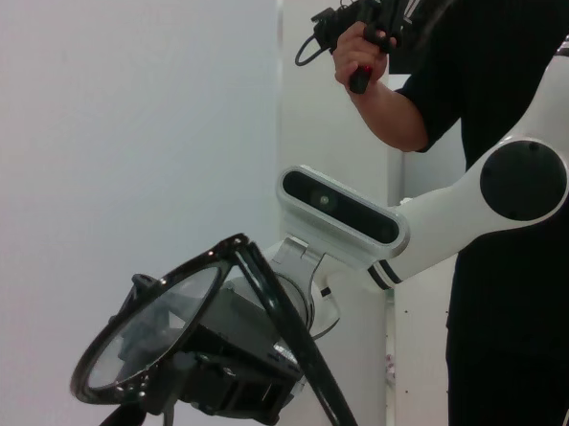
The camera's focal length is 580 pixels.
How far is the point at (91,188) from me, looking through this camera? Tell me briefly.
The distance between the lens and the point at (91,188) is 30.0 inches.
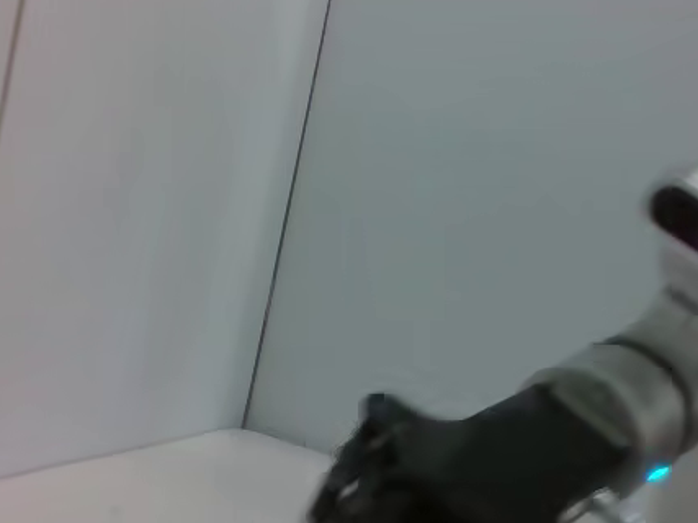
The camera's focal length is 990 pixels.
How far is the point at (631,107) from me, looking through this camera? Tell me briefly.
The distance between the lens and the point at (631,107) is 32.8 inches.
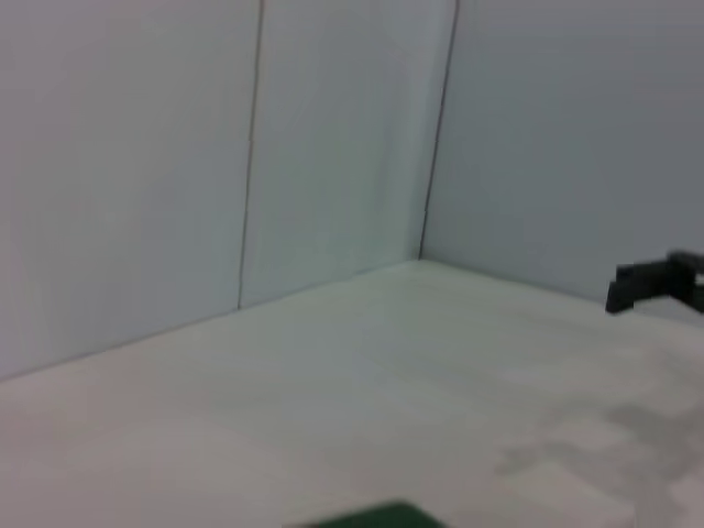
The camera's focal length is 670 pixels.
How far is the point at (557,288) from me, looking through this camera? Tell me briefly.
The distance between the lens and the point at (557,288) is 34.7 inches.
